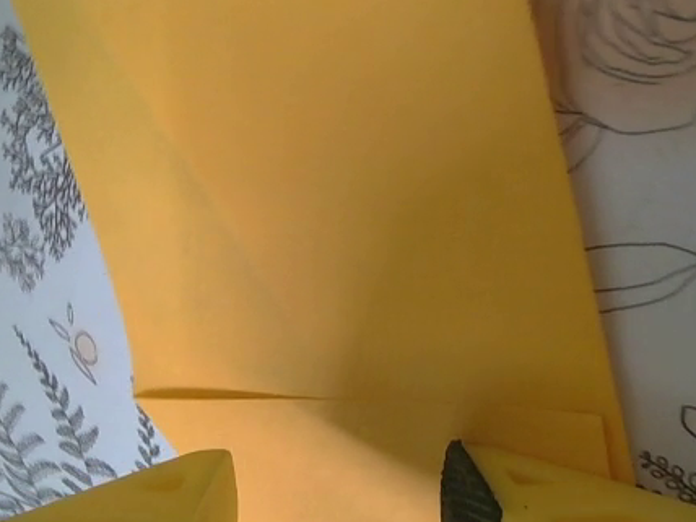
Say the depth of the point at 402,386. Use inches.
I'd say 3.7 in.
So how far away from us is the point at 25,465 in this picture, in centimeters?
Depth: 16.7 cm.
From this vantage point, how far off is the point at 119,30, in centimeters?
Approximately 11.0 cm.
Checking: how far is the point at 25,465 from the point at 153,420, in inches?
approx 2.4 in
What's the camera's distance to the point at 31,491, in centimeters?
Estimated at 16.8 cm.
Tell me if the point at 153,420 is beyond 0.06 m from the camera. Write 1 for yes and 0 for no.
1
